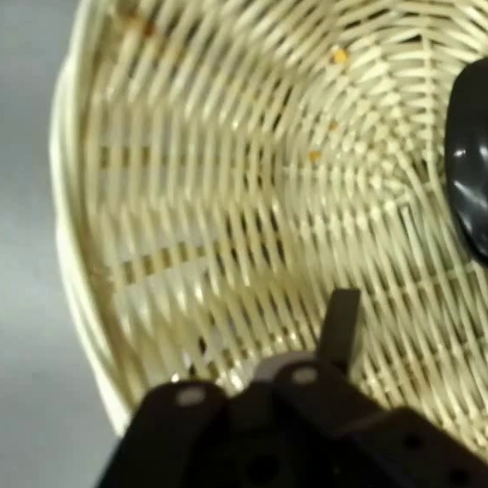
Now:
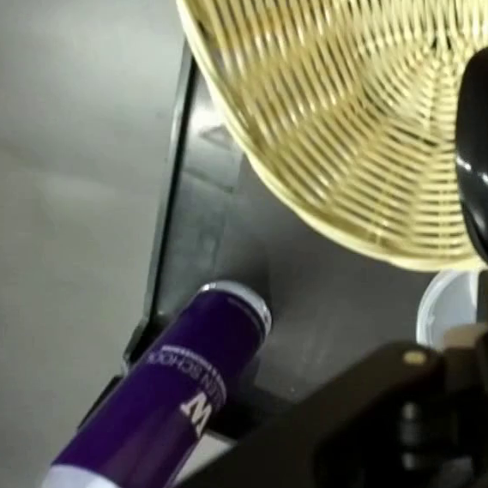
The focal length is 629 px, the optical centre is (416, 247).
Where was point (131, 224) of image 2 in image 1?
out of view
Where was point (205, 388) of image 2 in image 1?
out of view
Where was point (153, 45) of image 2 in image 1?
[37, 298]
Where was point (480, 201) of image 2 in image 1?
moved
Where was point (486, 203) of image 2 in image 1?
moved
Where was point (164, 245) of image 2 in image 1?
out of view
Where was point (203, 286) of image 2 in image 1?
out of view
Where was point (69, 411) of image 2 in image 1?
out of view
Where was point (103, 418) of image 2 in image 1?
out of view
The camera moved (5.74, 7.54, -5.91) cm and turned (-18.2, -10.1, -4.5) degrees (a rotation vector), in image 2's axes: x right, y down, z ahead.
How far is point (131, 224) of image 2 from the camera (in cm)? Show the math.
Same point in image 1: out of view, so can't triangulate
Depth by eye ≈ 145.9 cm
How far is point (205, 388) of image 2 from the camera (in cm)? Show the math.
Same point in image 1: out of view, so can't triangulate
Depth by eye ≈ 30.4 cm
